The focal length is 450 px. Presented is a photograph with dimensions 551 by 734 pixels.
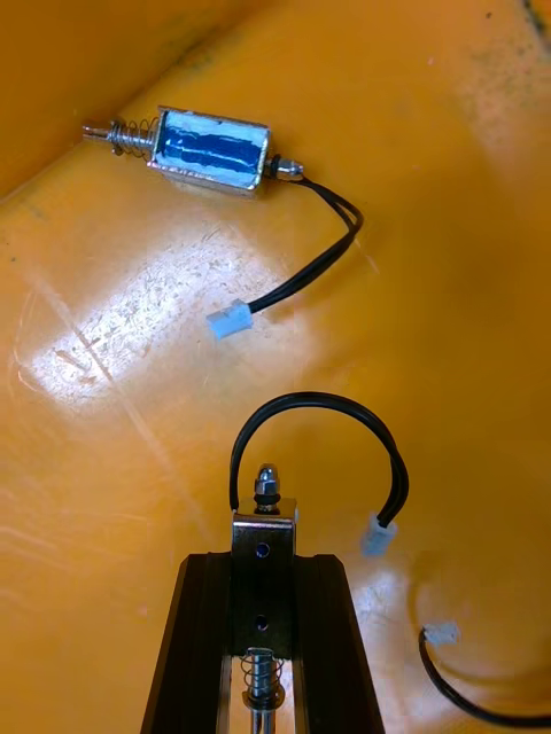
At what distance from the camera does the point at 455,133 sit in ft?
0.40

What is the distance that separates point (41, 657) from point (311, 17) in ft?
0.71

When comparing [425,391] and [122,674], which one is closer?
[425,391]

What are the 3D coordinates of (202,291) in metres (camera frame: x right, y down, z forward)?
(-0.018, -0.019, 0.134)

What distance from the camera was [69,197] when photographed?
13.4 centimetres

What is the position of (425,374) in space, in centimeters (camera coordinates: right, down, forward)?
(4.7, 0.5, 13.1)

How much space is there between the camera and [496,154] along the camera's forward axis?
12.2 centimetres

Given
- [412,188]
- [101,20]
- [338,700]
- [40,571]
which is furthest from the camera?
[40,571]

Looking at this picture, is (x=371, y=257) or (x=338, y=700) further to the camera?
(x=371, y=257)

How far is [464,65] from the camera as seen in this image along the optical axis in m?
0.12

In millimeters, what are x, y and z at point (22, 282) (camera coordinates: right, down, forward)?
(-75, -23, 138)

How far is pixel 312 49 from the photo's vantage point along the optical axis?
0.402 feet

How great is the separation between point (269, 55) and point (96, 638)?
0.19 meters

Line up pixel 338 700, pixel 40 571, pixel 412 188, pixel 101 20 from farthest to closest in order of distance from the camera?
pixel 40 571 → pixel 412 188 → pixel 101 20 → pixel 338 700

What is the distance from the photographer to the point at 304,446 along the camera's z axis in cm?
13.7

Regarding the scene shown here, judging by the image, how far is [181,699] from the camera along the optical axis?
0.07 metres

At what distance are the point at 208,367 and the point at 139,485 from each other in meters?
0.04

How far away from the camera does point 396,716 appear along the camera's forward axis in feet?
0.48

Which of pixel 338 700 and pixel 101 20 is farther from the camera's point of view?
pixel 101 20

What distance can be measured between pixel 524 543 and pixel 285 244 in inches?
4.52

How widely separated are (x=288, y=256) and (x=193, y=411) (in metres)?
0.06

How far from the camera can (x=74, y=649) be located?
15.2 centimetres
